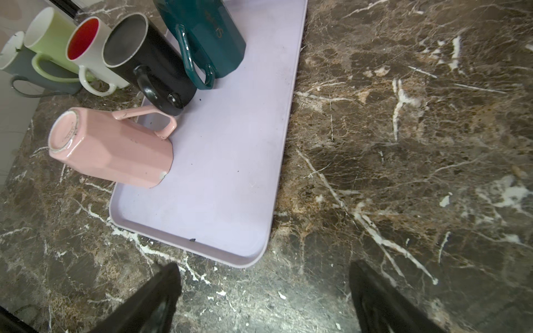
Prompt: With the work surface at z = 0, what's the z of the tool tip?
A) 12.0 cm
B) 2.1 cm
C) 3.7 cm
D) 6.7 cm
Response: A

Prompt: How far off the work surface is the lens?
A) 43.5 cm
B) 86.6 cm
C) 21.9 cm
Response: C

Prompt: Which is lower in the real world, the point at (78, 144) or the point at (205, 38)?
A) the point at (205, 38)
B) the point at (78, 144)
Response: A

